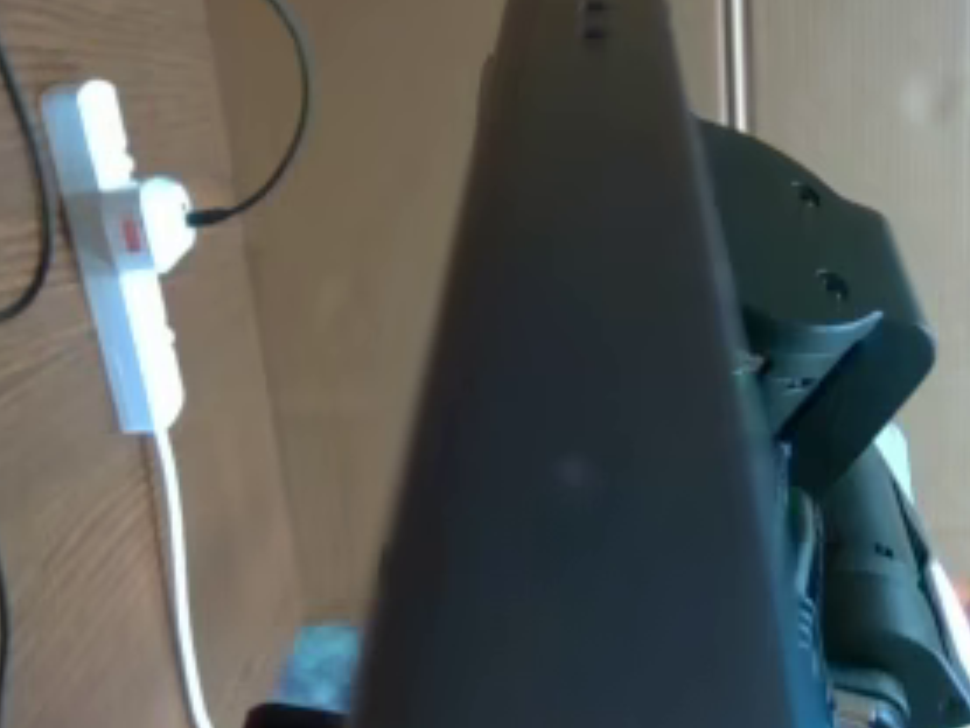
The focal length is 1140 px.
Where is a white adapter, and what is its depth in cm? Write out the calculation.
Location: (127, 229)
Opposite edges: (93, 80), (180, 409)
Size in the image = sqrt((180 - 93)**2 + (409 - 80)**2) = 340 px
True size ~ 20.2 cm
Depth = focal length * true size / size in the image = 1140 * 20.2 / 340 = 67.7 cm
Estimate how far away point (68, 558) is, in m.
0.611
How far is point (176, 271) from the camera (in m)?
0.827
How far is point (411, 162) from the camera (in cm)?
98.5
